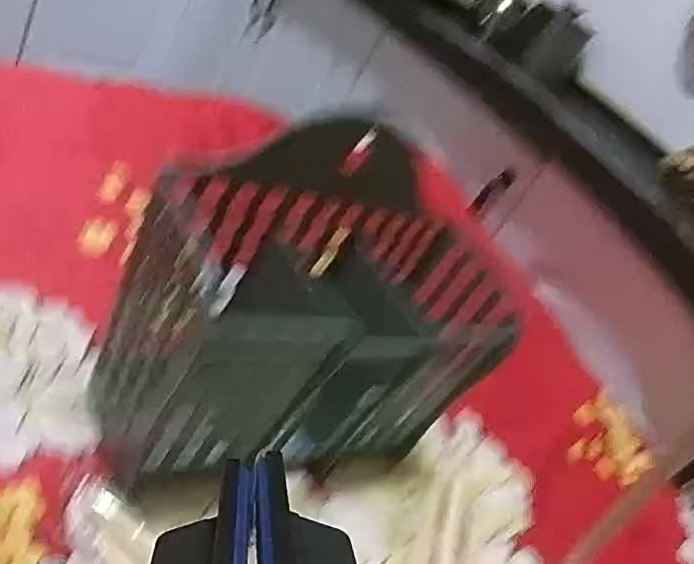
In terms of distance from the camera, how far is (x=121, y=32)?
1490 millimetres

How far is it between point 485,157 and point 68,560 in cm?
67.1

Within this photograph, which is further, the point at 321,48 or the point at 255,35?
the point at 255,35

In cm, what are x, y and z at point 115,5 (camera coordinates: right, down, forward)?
(-58.0, -74.9, 142.8)

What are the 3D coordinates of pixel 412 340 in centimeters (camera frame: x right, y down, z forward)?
(2.8, 2.5, 26.1)

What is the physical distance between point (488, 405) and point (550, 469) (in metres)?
0.066

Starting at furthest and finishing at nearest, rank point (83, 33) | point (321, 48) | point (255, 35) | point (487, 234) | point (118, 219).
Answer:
1. point (83, 33)
2. point (255, 35)
3. point (321, 48)
4. point (487, 234)
5. point (118, 219)

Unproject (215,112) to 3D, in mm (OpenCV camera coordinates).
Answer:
(-123, -165, 568)

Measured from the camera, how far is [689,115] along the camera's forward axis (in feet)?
3.410

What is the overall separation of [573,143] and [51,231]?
0.523 metres

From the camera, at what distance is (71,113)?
43.8 cm

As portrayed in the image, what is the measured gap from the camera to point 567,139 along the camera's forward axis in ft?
2.053

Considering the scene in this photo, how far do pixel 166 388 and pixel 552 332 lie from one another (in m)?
0.454

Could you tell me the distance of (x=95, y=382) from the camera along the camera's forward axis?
26.3 centimetres

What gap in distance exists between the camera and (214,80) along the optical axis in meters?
1.381

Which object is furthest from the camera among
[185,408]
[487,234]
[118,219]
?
[487,234]

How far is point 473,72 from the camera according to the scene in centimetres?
74.3

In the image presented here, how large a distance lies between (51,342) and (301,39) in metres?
0.971

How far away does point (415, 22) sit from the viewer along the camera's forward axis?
83.3 centimetres

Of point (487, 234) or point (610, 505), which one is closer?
point (610, 505)

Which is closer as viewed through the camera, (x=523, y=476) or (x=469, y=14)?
(x=523, y=476)

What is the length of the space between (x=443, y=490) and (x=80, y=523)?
210mm

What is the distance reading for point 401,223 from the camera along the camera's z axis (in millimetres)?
309
